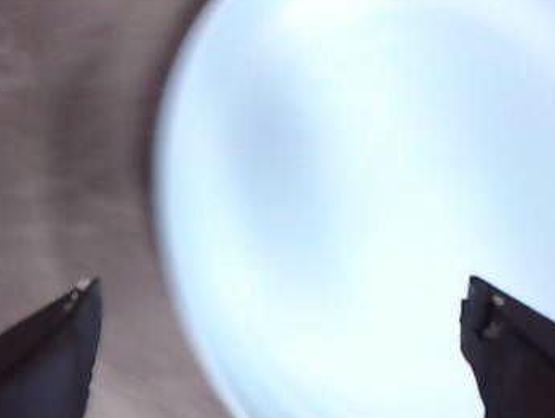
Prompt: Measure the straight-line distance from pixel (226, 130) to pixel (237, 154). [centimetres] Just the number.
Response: 0.8

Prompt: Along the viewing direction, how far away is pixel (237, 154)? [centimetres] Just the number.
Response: 21.9

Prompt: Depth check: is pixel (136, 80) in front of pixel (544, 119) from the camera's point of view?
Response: yes

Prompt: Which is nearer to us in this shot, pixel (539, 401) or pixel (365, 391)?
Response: pixel (539, 401)

